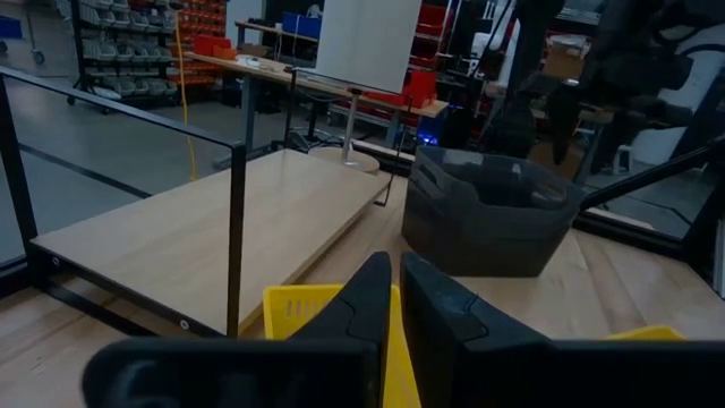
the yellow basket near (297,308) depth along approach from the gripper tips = 6.0in
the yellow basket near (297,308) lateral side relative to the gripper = left
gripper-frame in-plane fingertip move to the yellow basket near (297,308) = 2.6in to the left, 4.8in down
